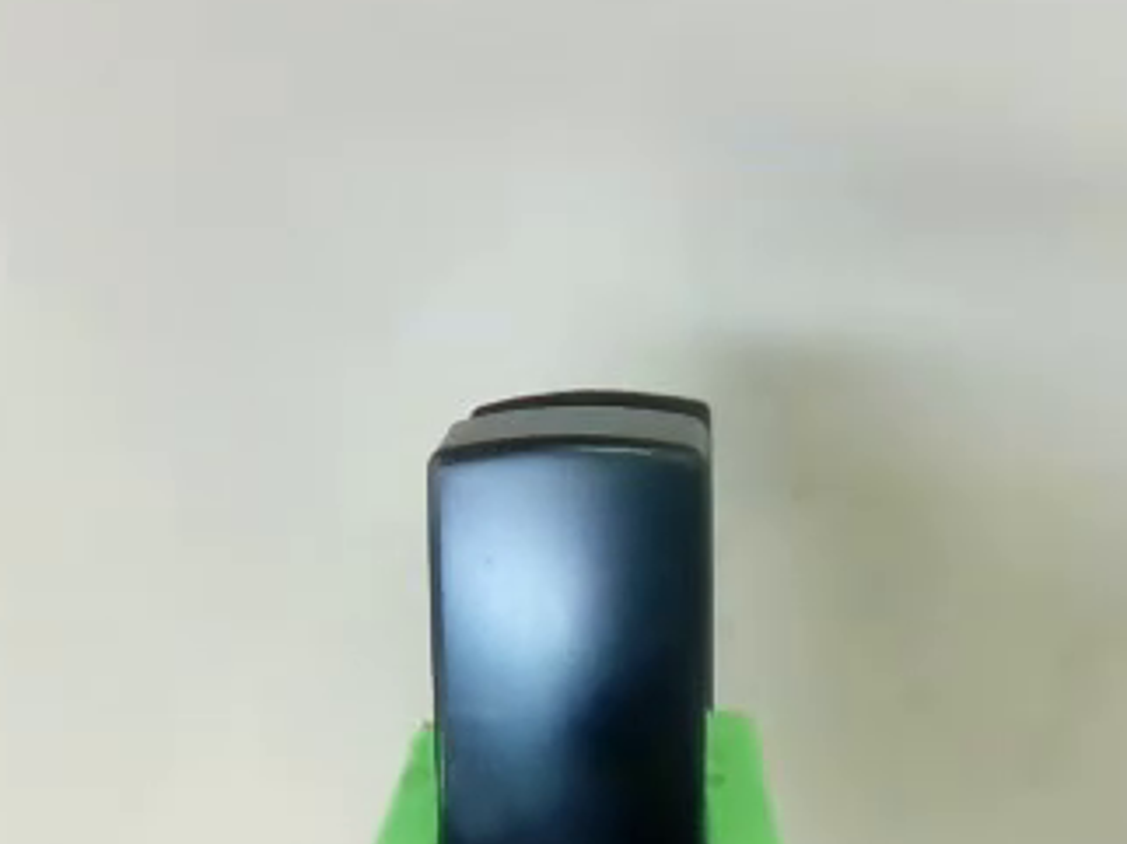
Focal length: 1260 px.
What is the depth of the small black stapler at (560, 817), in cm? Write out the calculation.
Actual size ≈ 2.7 cm
Edge pixels: (439, 817), (705, 817)
Size in the image = 705 - 439 = 266 px
Depth = focal length · actual size / size in the image = 1260 · 2.7 / 266 = 12.8 cm
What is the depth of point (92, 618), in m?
0.312
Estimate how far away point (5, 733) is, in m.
0.329
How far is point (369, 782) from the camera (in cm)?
29.6
